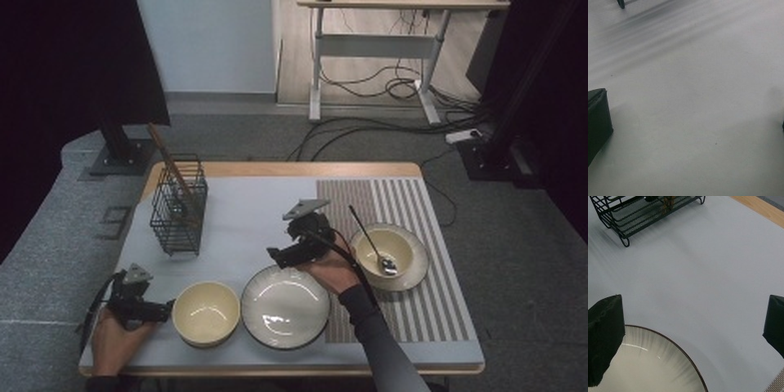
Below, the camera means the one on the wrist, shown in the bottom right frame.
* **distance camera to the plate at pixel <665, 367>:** 19.1 centimetres
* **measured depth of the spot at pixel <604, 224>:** 33.2 centimetres
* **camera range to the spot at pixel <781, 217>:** 39.8 centimetres
